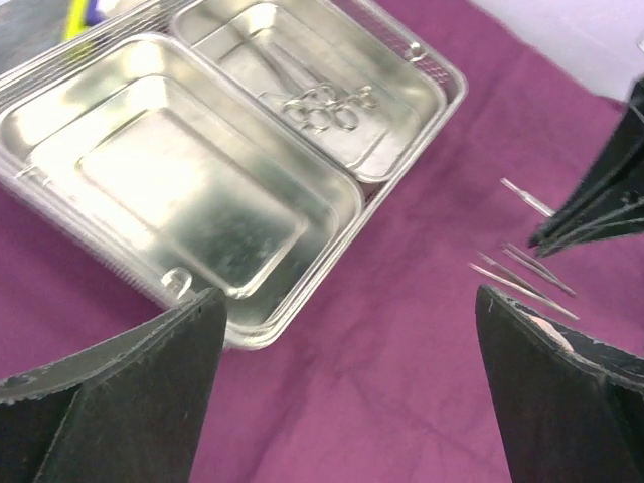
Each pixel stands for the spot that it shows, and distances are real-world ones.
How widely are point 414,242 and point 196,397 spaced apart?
0.323m

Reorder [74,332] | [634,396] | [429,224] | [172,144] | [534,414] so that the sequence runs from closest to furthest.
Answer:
[634,396] < [534,414] < [74,332] < [172,144] < [429,224]

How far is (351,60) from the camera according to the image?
47.7 cm

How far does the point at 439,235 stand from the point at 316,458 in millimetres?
232

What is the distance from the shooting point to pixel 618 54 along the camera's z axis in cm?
58.5

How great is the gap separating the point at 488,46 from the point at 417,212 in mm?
304

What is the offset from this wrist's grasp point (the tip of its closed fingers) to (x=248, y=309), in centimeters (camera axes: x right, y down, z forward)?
(-6.7, 3.4, 19.6)

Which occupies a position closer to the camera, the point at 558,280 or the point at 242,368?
the point at 242,368

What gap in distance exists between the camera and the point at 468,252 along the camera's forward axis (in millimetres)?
430

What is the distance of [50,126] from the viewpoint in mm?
332

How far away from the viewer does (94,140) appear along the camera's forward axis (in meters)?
0.364

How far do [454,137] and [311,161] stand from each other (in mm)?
201

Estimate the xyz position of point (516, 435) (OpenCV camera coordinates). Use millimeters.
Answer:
(50, 50, 108)

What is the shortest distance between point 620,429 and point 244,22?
1.608 feet

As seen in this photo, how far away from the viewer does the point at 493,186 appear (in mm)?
473

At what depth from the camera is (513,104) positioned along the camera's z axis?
539 mm

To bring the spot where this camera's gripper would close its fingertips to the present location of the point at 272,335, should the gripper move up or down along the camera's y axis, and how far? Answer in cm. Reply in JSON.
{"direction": "down", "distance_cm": 4.1}

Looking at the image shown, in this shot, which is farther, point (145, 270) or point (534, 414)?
point (145, 270)

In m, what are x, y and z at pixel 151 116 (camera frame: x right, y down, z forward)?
(-0.147, -0.109, 0.388)

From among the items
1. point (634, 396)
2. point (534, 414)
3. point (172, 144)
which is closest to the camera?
point (634, 396)

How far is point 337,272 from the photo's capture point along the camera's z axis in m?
0.384

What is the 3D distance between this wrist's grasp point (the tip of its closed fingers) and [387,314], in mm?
240

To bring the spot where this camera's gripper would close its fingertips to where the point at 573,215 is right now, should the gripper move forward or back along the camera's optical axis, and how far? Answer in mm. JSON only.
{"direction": "forward", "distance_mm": 129}

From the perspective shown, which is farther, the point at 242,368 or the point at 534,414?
the point at 242,368

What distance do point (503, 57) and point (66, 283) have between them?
1.868 feet

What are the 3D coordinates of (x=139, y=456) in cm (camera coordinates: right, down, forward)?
(-3.7, 4.4, 9.1)

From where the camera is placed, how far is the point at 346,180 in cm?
36.2
